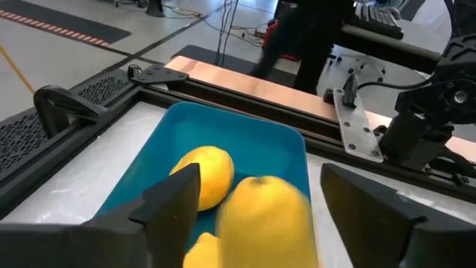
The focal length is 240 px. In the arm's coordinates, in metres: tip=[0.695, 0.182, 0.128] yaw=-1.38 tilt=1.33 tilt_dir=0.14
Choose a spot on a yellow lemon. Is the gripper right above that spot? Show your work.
Yellow lemon: pixel (210, 156)
Where the gripper would land: (247, 224)
Gap right in the image ≈ -0.025 m
Gap up in the image ≈ 0.077 m
Image right, in the arm's axes = (cos(yaw), sin(yaw)) = (cos(-1.38), sin(-1.38)) = (0.190, -0.982)
Image up, in the arm's axes = (-sin(yaw), cos(yaw)) = (0.982, 0.190)
Move = gap right × image right + gap up × image up = -0.025 × (0.190, -0.982) + 0.077 × (0.982, 0.190) = (0.071, 0.039) m
New position = tip + move = (0.695, 0.182) + (0.071, 0.039) = (0.766, 0.221) m
Distance to move = √(0.071² + 0.039²) = 0.081 m
Lined up (within 0.02 m)? 0.081 ≥ 0.02, so no
